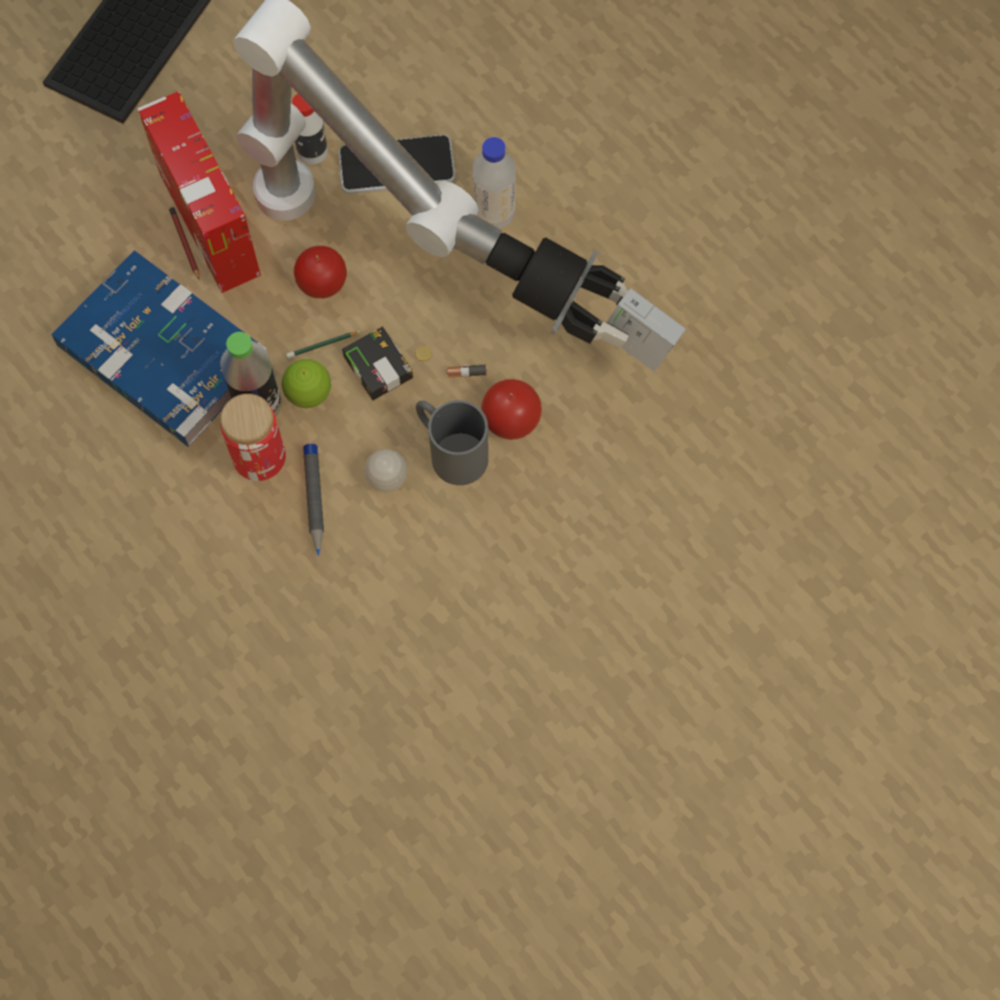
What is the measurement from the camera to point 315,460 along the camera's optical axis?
2336 mm

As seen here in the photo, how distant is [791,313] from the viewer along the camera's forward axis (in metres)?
2.426

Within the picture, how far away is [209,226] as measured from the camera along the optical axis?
2.295 meters

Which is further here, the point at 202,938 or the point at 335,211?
the point at 335,211

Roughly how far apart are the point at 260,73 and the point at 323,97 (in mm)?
93

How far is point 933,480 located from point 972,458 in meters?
0.060

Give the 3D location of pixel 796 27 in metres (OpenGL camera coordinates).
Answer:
(0.415, 0.662, -2.588)

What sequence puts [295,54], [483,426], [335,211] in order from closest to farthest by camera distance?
[295,54]
[483,426]
[335,211]

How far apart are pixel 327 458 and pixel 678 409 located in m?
0.455

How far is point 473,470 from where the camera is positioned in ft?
7.566

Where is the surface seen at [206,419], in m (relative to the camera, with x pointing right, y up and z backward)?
(-0.375, 0.103, -2.362)

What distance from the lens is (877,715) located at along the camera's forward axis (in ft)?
7.316

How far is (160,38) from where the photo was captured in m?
2.567

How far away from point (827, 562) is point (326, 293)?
0.729m

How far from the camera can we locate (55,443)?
2365 mm

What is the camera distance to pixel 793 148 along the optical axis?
251.7 cm
